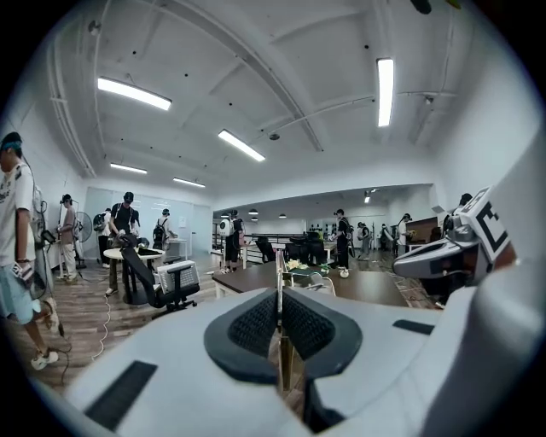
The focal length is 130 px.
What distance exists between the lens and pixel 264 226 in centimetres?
627.6

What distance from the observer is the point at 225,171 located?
5178 mm

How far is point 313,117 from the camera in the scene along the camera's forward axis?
7.438 feet

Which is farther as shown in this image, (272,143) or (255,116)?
(272,143)

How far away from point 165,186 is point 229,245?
394.1 centimetres

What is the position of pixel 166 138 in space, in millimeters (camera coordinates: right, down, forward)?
(-3244, -2423, 2772)

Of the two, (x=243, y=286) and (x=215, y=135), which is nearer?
(x=243, y=286)

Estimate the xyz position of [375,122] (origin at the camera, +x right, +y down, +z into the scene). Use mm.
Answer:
(2187, -2131, 1978)

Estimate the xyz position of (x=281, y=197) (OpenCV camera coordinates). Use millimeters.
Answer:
(170, -692, 3962)

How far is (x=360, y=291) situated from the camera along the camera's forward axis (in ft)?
2.06

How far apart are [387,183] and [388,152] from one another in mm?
808

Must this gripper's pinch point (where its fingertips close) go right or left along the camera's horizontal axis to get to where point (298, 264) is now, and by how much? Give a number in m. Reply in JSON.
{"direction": "right", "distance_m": 0.200}

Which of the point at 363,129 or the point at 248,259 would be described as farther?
the point at 248,259

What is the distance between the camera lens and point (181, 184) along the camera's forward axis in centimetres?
471.0

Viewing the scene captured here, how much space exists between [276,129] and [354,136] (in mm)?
2034

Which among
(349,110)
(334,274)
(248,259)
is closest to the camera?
(334,274)

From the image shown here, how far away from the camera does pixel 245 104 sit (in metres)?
2.12

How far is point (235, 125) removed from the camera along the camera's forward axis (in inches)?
106.03

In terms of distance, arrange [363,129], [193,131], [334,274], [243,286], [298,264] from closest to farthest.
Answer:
[243,286] < [334,274] < [298,264] < [363,129] < [193,131]

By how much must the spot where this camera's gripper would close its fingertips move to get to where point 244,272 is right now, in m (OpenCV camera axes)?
(-0.280, 0.409, 0.949)

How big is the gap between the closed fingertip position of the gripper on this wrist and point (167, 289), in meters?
1.58

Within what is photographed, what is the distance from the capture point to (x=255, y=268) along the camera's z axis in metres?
1.22

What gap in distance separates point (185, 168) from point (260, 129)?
387.3 centimetres

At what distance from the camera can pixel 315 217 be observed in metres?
5.59

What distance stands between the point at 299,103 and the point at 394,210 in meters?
5.57

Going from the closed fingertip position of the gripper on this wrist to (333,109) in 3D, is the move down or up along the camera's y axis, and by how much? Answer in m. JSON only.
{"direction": "up", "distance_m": 2.274}

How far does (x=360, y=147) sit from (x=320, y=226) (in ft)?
11.55
